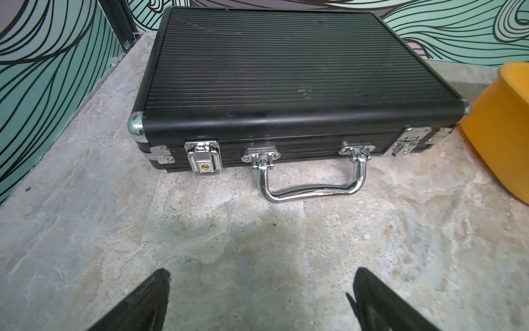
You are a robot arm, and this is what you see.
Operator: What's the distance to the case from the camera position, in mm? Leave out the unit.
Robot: 179
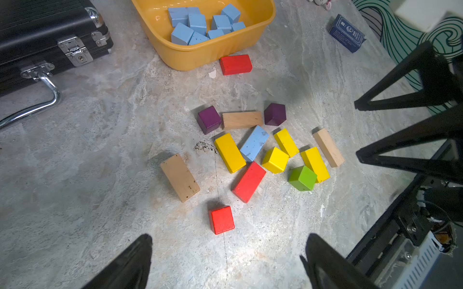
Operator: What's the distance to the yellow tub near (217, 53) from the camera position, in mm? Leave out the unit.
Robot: 300
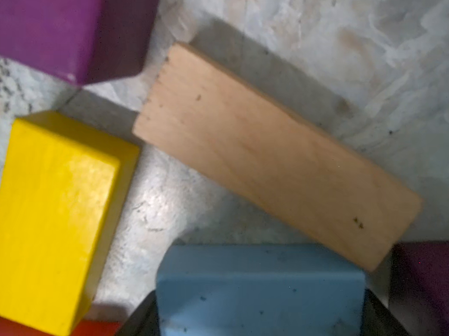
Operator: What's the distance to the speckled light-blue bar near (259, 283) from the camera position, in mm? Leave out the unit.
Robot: 82
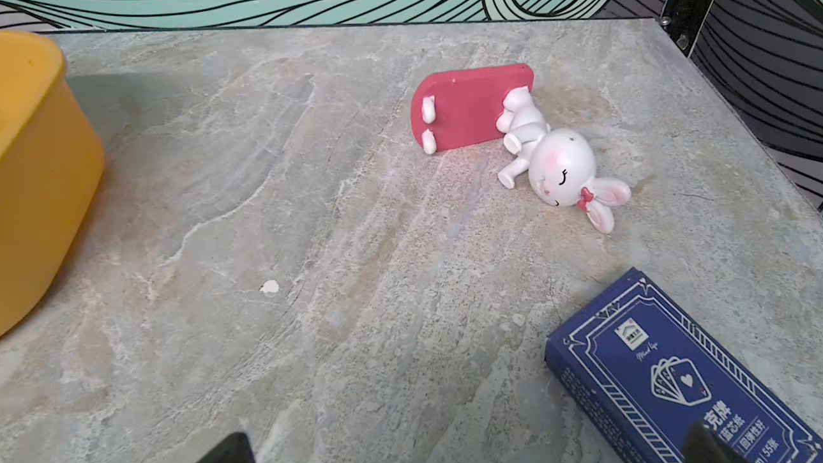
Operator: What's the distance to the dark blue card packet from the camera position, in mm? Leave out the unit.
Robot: 176
